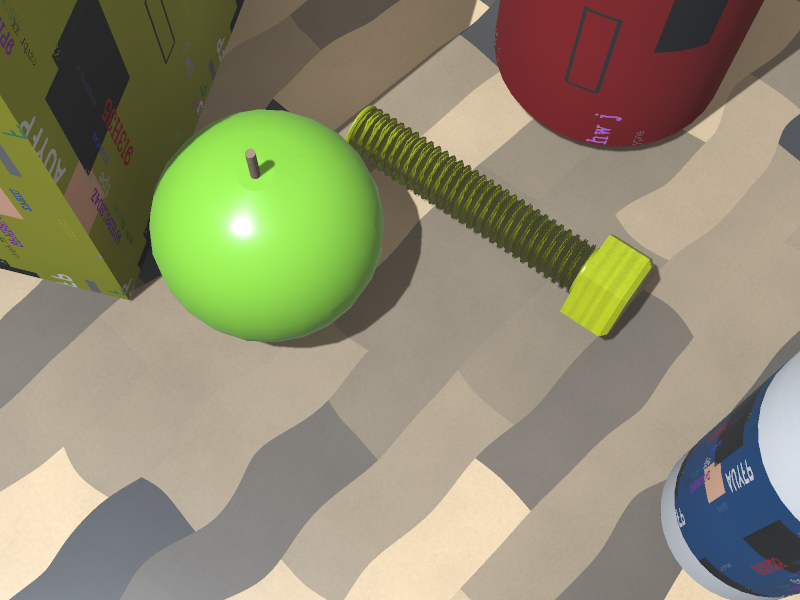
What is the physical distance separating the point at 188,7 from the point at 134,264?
7.4cm

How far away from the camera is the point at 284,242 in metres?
0.247

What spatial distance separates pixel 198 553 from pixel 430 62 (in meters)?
0.166

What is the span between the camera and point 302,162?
0.828ft

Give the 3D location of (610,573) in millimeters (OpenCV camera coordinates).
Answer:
(55, 72, 270)

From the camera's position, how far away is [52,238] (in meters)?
0.265

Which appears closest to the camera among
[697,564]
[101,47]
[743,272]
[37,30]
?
[37,30]

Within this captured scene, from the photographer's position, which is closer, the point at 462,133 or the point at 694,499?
the point at 694,499

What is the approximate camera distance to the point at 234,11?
329 millimetres

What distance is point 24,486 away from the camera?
277 millimetres

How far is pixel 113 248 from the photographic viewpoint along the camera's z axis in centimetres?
27.5

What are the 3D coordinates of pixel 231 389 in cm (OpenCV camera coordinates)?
(-4.7, 2.5, 28.8)

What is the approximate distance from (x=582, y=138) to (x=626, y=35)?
52mm

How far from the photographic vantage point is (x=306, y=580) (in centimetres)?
26.9

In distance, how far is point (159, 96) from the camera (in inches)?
11.09

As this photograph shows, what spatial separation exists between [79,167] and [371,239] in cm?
7.3

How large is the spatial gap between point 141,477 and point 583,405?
12.3cm

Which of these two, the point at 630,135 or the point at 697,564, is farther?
the point at 630,135

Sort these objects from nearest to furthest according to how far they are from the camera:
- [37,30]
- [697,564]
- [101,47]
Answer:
[37,30] < [101,47] < [697,564]

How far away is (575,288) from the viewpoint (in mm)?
278

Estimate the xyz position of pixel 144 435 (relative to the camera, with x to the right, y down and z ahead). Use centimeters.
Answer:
(-7.0, 3.7, 28.3)

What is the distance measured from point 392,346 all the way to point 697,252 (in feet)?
0.312
